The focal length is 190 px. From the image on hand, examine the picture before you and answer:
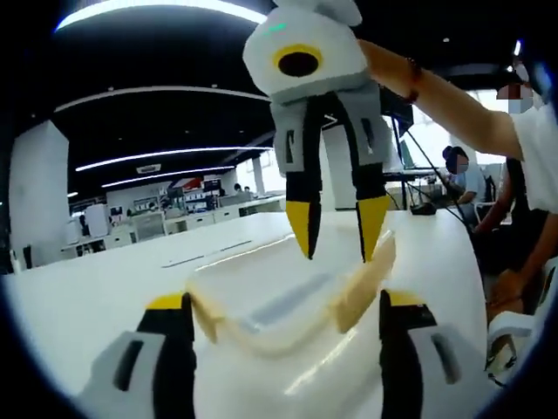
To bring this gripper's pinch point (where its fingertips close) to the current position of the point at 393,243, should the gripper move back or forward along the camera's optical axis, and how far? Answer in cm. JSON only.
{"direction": "forward", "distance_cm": 3.5}

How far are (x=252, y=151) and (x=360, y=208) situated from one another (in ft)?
19.37

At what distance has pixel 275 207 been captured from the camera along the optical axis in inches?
124.41

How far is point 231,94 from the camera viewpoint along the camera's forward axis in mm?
2684

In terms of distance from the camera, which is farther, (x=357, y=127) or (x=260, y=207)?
(x=260, y=207)

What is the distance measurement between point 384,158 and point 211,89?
314.1 cm

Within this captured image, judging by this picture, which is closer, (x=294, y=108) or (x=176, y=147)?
(x=294, y=108)

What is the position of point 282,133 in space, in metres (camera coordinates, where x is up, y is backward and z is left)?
(0.060, -0.140, 0.001)

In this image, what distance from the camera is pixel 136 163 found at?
4489 millimetres

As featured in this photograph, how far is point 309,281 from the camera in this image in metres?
0.26

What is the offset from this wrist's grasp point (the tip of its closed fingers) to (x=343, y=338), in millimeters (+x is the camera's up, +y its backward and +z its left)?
(-70, -9, -59)

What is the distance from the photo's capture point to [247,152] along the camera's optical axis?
5.66 metres

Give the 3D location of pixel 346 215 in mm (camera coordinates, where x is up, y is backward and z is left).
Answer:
(-28, -740, -264)

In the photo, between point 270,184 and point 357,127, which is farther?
point 270,184

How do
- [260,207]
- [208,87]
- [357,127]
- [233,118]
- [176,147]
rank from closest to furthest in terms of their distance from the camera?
[357,127] < [208,87] < [260,207] < [233,118] < [176,147]

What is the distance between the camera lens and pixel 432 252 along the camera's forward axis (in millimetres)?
238

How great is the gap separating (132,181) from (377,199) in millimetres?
7234

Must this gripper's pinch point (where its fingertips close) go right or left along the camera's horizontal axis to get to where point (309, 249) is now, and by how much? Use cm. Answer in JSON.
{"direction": "right", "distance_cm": 2.3}

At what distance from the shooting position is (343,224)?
0.57 m

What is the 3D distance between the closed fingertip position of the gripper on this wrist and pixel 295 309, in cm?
10.2

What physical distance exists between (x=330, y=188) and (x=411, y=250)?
4391 mm

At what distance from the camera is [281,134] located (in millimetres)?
140

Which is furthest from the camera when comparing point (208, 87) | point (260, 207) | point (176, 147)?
point (176, 147)

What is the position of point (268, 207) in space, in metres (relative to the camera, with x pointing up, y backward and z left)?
(0.022, -3.224, 0.271)

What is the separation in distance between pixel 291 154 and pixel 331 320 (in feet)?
0.38

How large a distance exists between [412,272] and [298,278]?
17.8 centimetres

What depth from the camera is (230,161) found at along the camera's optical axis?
18.989 feet
